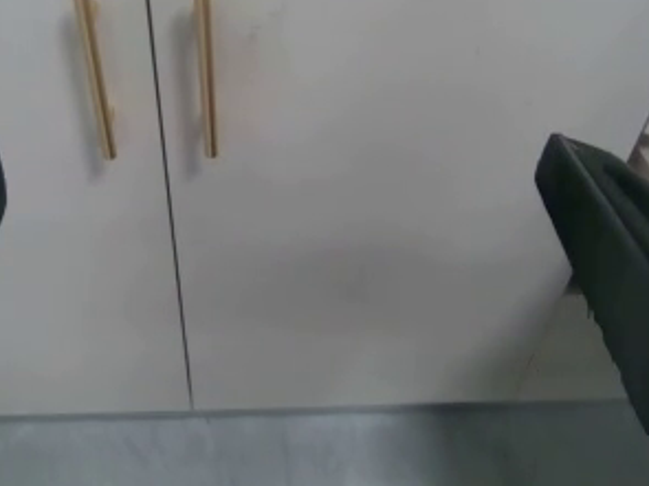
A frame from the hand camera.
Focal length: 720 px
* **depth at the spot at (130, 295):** 0.719m
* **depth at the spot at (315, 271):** 0.708m
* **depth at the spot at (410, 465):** 0.957m
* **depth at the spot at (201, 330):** 0.779m
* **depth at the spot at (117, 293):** 0.712m
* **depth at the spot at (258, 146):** 0.563m
